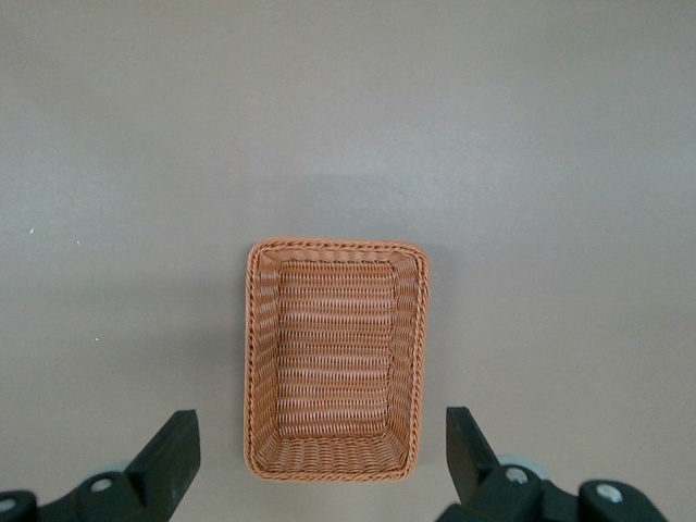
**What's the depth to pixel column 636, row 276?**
Roughly 63.3 centimetres from the viewpoint.

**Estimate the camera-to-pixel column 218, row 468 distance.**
Maybe 63.6 centimetres.

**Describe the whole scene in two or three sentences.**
An empty, rectangular reddish-brown woven basket sits on a plain, smooth grey surface. Two black gripper fingers reach in from the bottom corners of the view, spread apart. Nothing else is on the surface apart from a few tiny pale specks.

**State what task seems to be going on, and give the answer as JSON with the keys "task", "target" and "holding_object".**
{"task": "possibly approaching or moving away from a basket; the exact goal is unclear", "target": "woven basket", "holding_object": false}

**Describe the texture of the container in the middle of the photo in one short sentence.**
It has a tightly woven, wicker-like texture with a braided rim.

